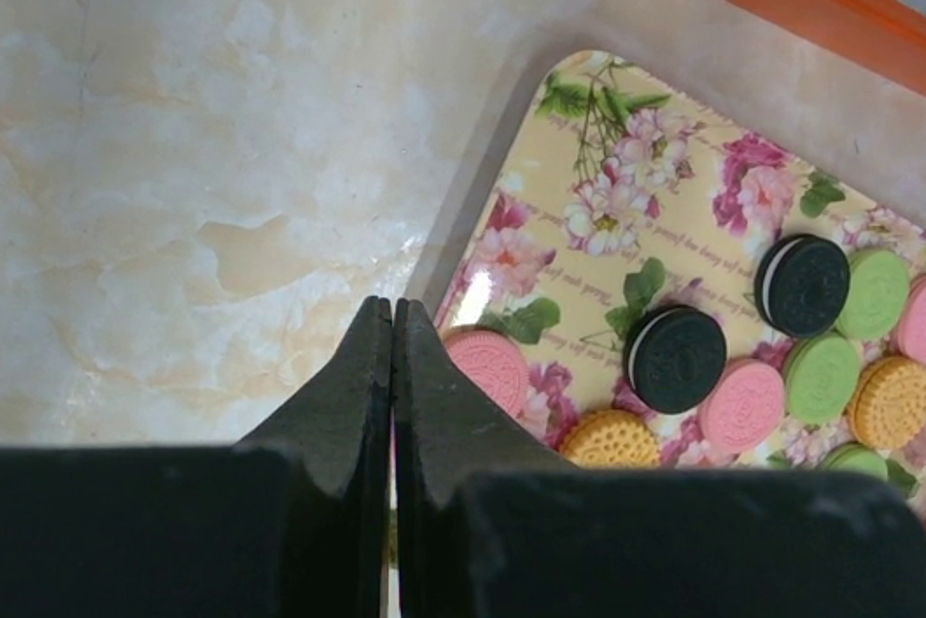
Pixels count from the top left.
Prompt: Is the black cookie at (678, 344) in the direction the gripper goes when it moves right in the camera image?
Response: Yes

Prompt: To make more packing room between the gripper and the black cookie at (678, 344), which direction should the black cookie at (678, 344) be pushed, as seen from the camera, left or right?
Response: Right

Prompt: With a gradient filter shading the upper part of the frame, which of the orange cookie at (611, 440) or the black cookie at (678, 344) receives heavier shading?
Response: The black cookie

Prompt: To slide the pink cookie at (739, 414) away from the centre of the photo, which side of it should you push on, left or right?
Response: Left

